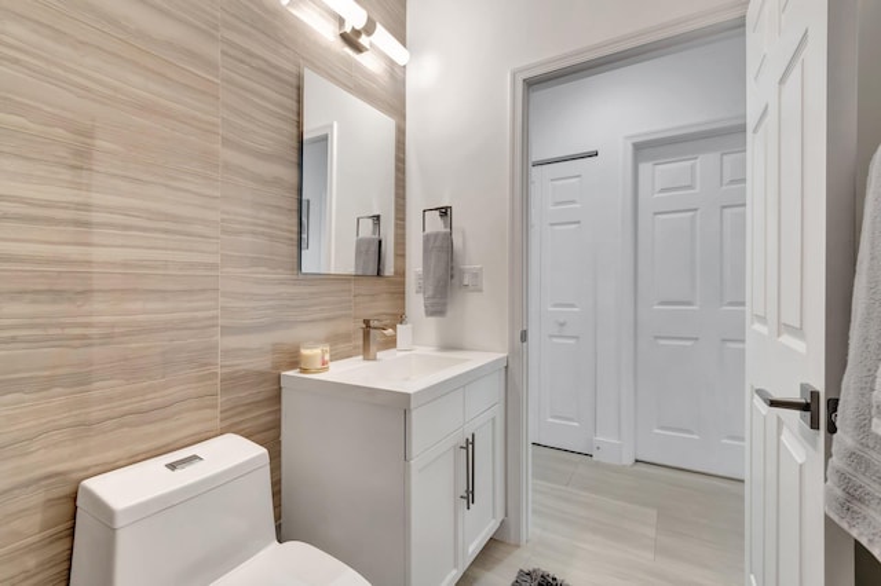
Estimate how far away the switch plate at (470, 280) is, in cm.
185.3
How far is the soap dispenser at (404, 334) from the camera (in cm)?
186.9
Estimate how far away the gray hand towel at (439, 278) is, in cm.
184.9
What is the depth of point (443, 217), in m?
1.914
